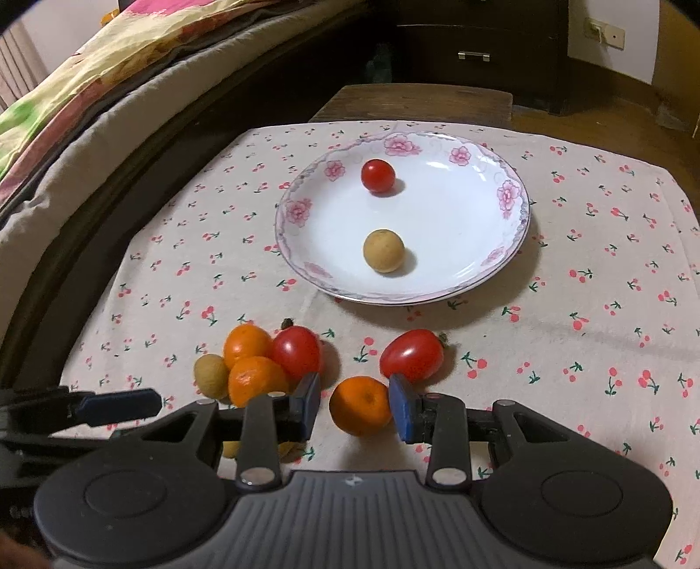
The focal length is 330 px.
The breadth of the round tan fruit seen at (x=384, y=251) is about 0.028 metres.
The straight-line distance between the plate seen at (x=302, y=210) and the red tomato seen at (x=296, y=352) is 0.126 metres.
Looking at the table seen at (x=591, y=272) and the cherry tomato seen at (x=377, y=175), what sits nearer the lens is the table.
Weighing the oval tomato seen at (x=411, y=353) against the plate seen at (x=302, y=210) for camera distance, the nearer is the oval tomato.
In this photo, of the round tan fruit seen at (x=384, y=251) and the lone mandarin seen at (x=360, y=405), the one closer to the camera is the lone mandarin.
The red tomato seen at (x=296, y=352) sits 0.183 metres from the camera.
